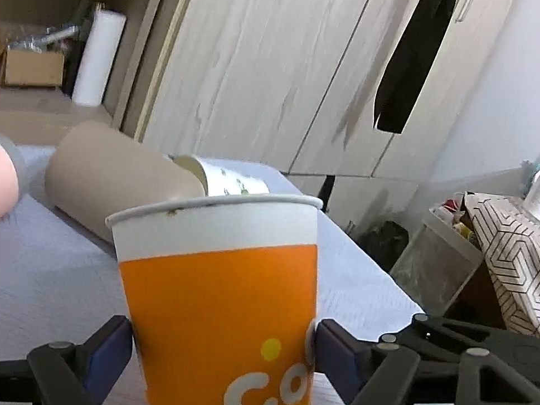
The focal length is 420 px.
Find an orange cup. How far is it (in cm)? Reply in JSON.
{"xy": [219, 275], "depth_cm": 11.5}
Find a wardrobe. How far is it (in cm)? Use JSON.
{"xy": [285, 42], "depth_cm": 71.4}
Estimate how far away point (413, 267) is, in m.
1.104
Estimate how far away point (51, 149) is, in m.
0.386
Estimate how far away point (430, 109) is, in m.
1.146
